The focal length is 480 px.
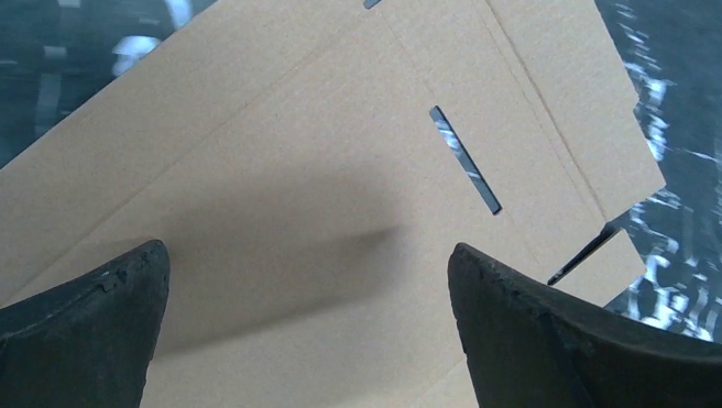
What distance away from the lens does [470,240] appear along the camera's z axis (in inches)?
7.25

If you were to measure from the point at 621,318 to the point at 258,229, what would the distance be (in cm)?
10.4

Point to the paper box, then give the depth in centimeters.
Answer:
(297, 210), 15.8 centimeters

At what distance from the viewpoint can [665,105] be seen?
20.5 cm

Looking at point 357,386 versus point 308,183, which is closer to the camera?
point 308,183

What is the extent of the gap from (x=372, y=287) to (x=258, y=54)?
0.09 meters

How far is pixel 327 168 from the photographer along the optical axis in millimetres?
158

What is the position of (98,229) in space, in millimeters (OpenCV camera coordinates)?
(-79, 8, 137)

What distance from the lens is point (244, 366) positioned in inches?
6.42

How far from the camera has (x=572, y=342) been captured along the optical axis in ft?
0.27

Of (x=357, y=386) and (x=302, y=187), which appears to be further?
(x=357, y=386)

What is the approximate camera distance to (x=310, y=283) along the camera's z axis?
165 millimetres

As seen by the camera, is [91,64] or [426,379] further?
[426,379]

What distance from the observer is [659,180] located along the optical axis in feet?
0.70

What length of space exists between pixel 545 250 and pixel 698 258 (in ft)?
0.29

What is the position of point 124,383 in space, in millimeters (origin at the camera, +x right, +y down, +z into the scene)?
(-57, 43, 110)

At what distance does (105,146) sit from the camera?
0.13m
